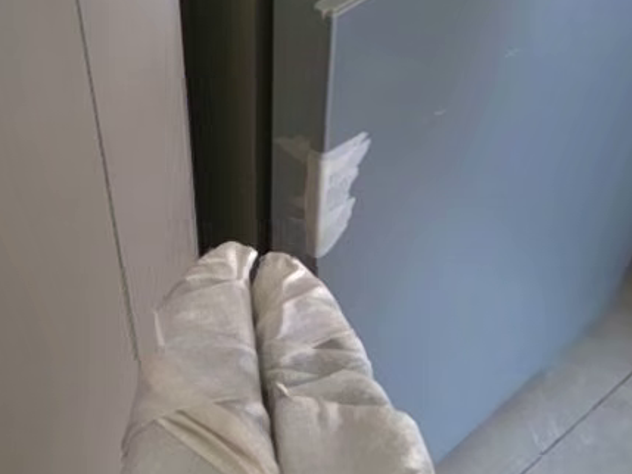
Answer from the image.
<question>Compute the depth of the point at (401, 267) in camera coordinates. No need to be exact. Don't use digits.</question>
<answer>seventy-eight centimetres</answer>
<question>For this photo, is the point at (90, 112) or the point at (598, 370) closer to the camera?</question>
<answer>the point at (90, 112)</answer>
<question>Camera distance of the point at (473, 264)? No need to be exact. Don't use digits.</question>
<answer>ninety centimetres</answer>
